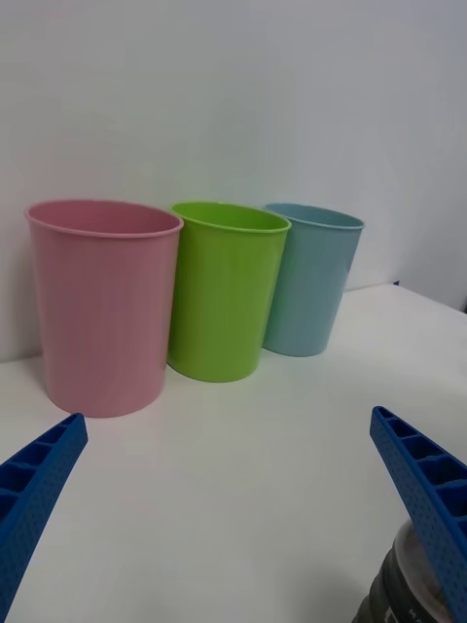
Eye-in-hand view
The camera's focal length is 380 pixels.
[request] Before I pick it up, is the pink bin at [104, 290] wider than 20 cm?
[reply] No
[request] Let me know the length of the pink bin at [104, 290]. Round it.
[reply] Approximately 27 cm
